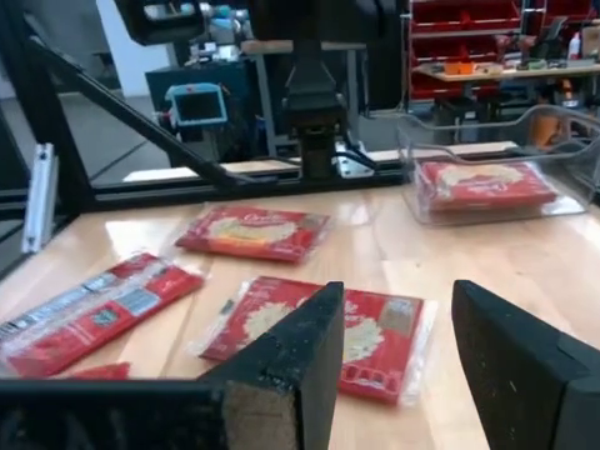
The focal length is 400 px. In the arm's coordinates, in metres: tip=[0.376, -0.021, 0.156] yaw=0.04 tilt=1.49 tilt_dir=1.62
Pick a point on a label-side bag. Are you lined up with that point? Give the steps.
Label-side bag: at (38, 343)
Spot straight below the gripper: below the picture
Gap right in the picture ~ -0.287 m
Gap up in the picture ~ 0.164 m
Picture right, in the arm's axes = (cos(yaw), sin(yaw)) = (cos(0.04), sin(0.04)) = (0.999, 0.040)
Picture up, in the arm's axes = (-sin(yaw), cos(yaw)) = (-0.040, 0.999)
Move = gap right * picture right + gap up * picture up = -0.287 * (0.999, 0.040) + 0.164 * (-0.040, 0.999) = (-0.293, 0.152) m
Goal = tip + move = (0.376, -0.021) + (-0.293, 0.152) = (0.083, 0.131) m
Distance to move = sqrt((-0.293)**2 + 0.152**2) = 0.330 m
Lined up (within 0.02 m)? 0.330 >= 0.02, so no
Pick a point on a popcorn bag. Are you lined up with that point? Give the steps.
Popcorn bag: at (246, 231)
Spot straight below the gripper: below the picture
Gap right in the picture ~ -0.156 m
Gap up in the picture ~ 0.343 m
Picture right, in the arm's axes = (cos(yaw), sin(yaw)) = (cos(0.04), sin(0.04)) = (0.999, 0.040)
Picture up, in the arm's axes = (-sin(yaw), cos(yaw)) = (-0.040, 0.999)
Move = gap right * picture right + gap up * picture up = -0.156 * (0.999, 0.040) + 0.343 * (-0.040, 0.999) = (-0.170, 0.336) m
Goal = tip + move = (0.376, -0.021) + (-0.170, 0.336) = (0.206, 0.315) m
Distance to move = sqrt((-0.170)**2 + 0.336**2) = 0.377 m
Lined up (within 0.02 m)? 0.377 >= 0.02, so no
